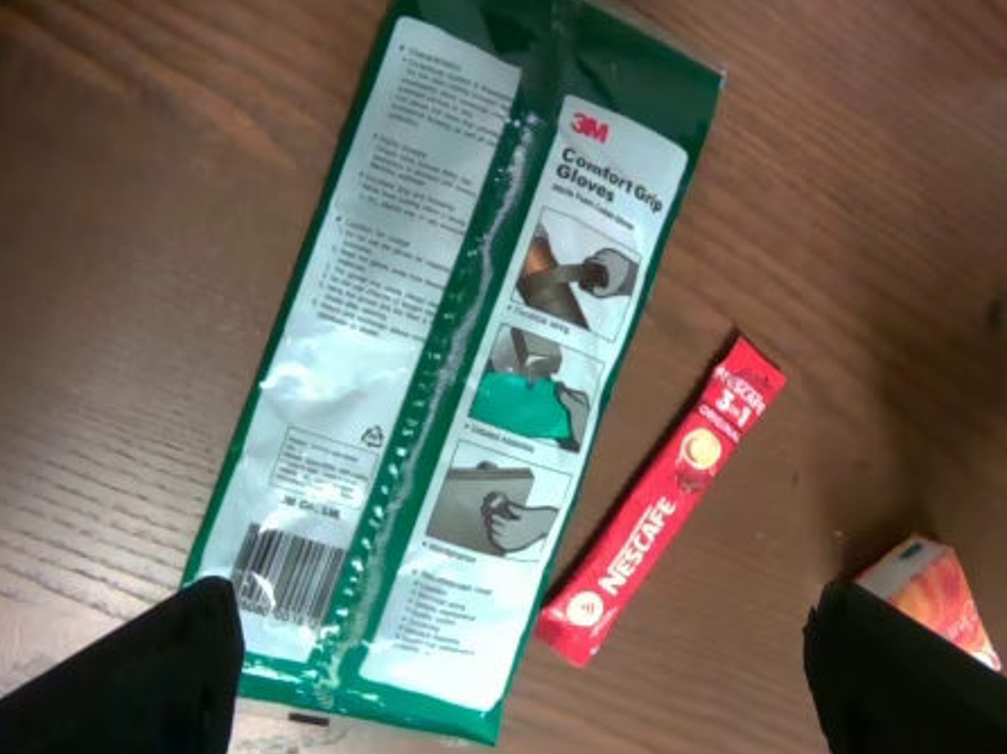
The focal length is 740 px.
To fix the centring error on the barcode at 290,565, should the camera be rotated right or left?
Left

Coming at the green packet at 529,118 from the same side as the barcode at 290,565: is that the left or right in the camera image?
Left

